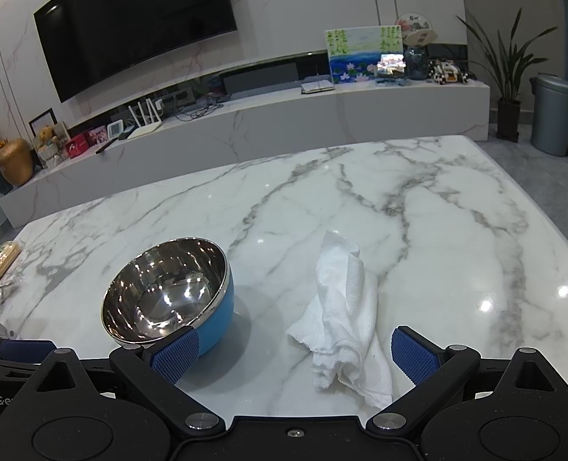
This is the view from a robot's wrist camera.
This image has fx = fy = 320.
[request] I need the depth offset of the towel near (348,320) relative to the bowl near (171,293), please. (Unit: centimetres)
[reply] -4.9 centimetres
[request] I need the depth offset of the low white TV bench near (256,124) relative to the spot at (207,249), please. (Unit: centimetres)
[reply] 114.9 centimetres
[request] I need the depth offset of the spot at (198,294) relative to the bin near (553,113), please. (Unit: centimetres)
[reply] -77.0 centimetres
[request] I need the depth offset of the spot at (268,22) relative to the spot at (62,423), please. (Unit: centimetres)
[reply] 130.3 centimetres
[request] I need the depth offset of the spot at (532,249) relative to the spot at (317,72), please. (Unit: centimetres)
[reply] -125.8 centimetres
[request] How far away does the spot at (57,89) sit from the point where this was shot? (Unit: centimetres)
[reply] 145.0 centimetres
